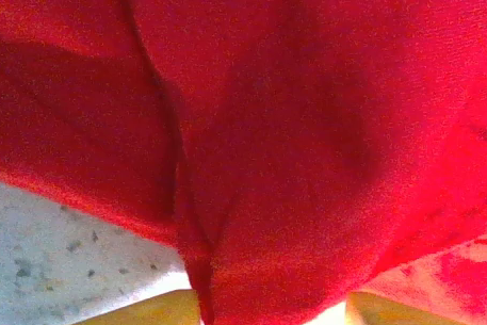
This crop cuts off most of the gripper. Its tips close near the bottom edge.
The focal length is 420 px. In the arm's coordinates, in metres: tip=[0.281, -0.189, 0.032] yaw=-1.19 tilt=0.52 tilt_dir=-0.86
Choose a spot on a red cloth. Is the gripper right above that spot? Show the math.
Red cloth: at (166, 39)
Spot straight below the gripper: (269, 311)
Error right in the picture: about -0.015 m
Error up in the picture: about 0.059 m
Picture right, in the arm's axes = (cos(yaw), sin(yaw)) = (cos(-1.19), sin(-1.19)) = (0.372, -0.928)
Picture up, in the arm's axes = (-sin(yaw), cos(yaw)) = (0.928, 0.372)
Move = error right * picture right + error up * picture up = -0.015 * (0.372, -0.928) + 0.059 * (0.928, 0.372) = (0.049, 0.036) m
New position = tip + move = (0.281, -0.189) + (0.049, 0.036) = (0.330, -0.153) m
Distance to move = sqrt(0.049^2 + 0.036^2) = 0.061 m
Lined up (within 0.02 m)? 0.061 >= 0.02, so no
